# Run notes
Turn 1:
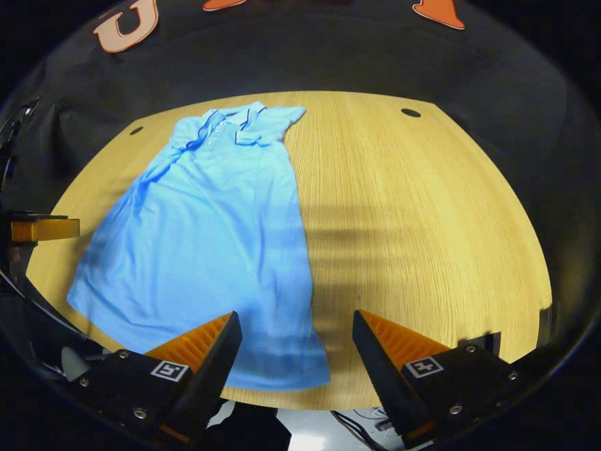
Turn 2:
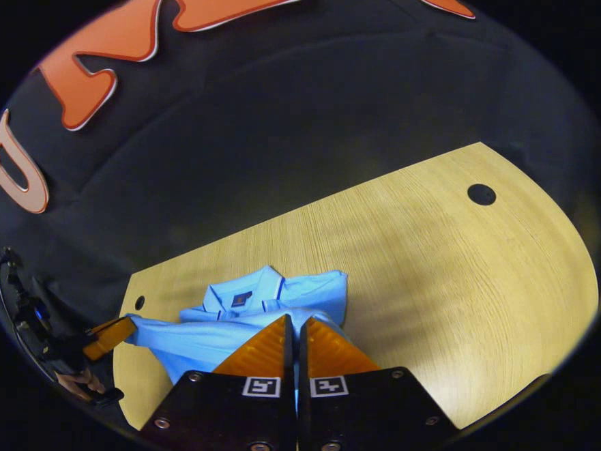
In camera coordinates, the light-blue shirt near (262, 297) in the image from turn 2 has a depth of 30.3cm.
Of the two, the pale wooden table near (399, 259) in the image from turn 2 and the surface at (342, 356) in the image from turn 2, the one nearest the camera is the surface at (342, 356) in the image from turn 2.
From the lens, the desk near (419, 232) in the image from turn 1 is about 22.3cm away.
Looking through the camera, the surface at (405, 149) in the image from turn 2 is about 32.5cm away.
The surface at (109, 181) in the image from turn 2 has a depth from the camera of 25.7cm.
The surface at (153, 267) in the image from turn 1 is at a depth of 20.4cm.
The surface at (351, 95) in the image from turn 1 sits 49.7cm from the camera.
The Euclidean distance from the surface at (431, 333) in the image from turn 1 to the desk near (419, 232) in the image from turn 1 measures 12.7cm.
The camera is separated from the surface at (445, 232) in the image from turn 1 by 21.9cm.
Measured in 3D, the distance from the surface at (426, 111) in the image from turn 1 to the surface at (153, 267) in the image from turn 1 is 68.6cm.
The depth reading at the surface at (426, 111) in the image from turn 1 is 43.7cm.
